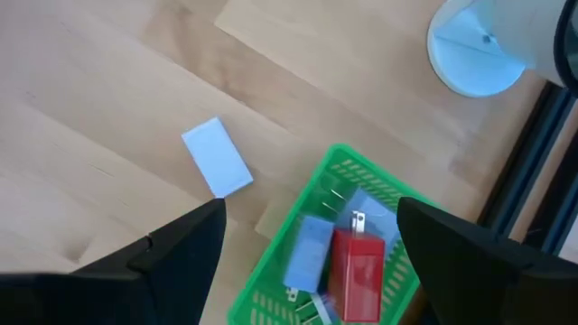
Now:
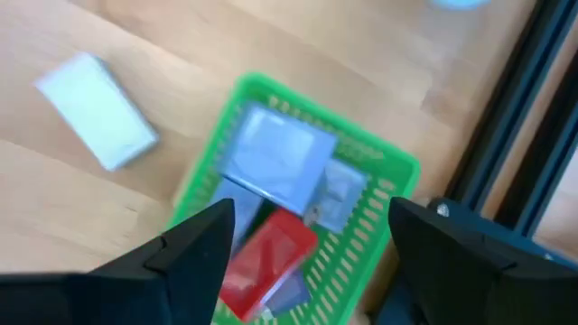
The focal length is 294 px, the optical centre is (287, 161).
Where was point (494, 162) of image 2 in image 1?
[508, 218]
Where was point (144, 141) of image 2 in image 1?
[245, 181]
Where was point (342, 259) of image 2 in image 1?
[386, 286]
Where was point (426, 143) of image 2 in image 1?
[452, 199]
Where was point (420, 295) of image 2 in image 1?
on the gripper
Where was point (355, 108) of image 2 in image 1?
[397, 167]
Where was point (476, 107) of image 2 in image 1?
[493, 173]
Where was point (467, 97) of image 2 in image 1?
[485, 165]
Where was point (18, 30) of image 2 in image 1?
[169, 97]
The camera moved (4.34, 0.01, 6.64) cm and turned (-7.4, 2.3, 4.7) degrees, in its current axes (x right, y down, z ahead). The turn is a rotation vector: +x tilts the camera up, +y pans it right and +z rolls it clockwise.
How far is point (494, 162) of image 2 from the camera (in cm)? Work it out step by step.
In image 1: (508, 218)
Lens distortion: small
With the camera's turn undone = (508, 218) rotated by (7.4, -2.3, -4.7) degrees = (490, 161)
Disparity in x = 490 - 494 = -4 px, too small to triangulate
Estimated depth ≈ 22.1 cm
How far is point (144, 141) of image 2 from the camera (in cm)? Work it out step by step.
In image 1: (245, 181)
Lens distortion: small
With the camera's turn undone = (245, 181) rotated by (7.4, -2.3, -4.7) degrees = (233, 147)
Disparity in x = 233 - 144 = 89 px
Pixels from centre = 233 - 287 = -54 px
Depth = (focal length × move right - pixels from centre × move ahead) / disparity = (294 × 4.34 - (-54) × 6.64) / 89 = (1275.96 - (-358.56)) / 89 = 1634.52 / 89 = 18.4 cm
